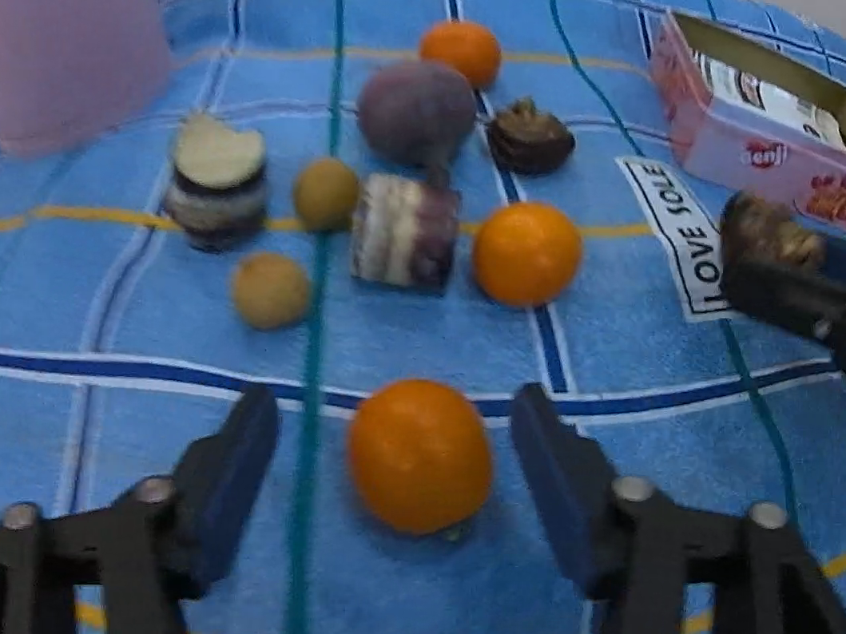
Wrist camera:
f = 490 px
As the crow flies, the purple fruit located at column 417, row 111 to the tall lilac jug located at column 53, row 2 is 20.4 cm.
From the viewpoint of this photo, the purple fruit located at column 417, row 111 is 18.7 cm away.
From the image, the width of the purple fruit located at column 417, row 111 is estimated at 5.0 cm.
